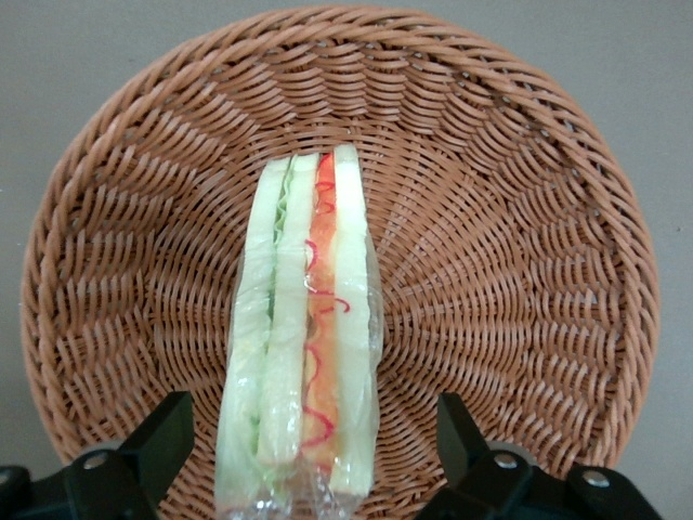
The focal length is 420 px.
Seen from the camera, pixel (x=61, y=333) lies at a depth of twenty centimetres.
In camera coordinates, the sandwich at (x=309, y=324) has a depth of fifteen centimetres.
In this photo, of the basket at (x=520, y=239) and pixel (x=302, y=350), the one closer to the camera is pixel (x=302, y=350).
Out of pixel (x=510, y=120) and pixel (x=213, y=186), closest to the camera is pixel (x=510, y=120).
